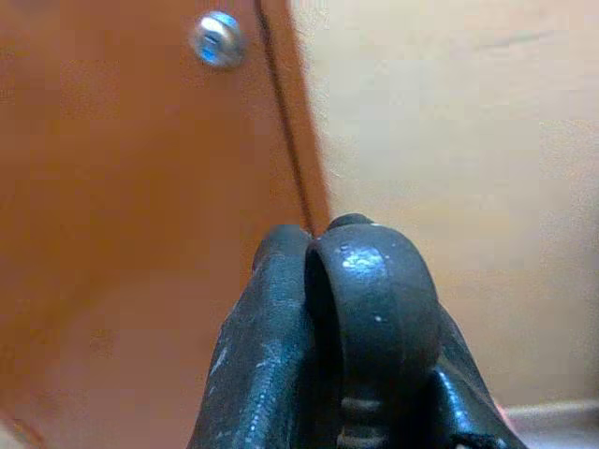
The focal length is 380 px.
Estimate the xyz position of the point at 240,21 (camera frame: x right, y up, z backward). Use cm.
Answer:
(-6.7, 22.2, -42.4)

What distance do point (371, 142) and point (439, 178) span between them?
11.0 centimetres

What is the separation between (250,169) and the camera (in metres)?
0.529

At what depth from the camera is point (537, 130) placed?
0.489 m

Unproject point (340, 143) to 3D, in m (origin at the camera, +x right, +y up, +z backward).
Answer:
(0.054, 0.103, -0.515)

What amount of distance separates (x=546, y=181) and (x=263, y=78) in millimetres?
409

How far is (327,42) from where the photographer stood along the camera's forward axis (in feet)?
1.483

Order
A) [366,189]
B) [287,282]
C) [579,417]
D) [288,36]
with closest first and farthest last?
1. [287,282]
2. [288,36]
3. [366,189]
4. [579,417]

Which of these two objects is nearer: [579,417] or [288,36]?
[288,36]

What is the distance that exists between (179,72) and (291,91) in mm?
138

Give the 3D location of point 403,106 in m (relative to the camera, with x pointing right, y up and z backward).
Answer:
(0.132, 0.144, -0.482)

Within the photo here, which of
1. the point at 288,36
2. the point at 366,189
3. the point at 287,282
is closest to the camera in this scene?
the point at 287,282

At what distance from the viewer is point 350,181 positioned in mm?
541

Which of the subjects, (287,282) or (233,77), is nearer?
(287,282)

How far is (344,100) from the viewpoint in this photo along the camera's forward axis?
48.5 centimetres

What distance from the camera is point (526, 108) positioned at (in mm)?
476

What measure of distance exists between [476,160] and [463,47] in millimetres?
148

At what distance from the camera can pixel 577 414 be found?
2.758 ft

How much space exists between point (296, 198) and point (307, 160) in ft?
0.202

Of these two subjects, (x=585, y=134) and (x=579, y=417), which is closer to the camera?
(x=585, y=134)

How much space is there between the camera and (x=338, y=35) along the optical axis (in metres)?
0.448

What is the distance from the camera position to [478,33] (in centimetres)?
43.5

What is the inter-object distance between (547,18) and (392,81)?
0.178 meters
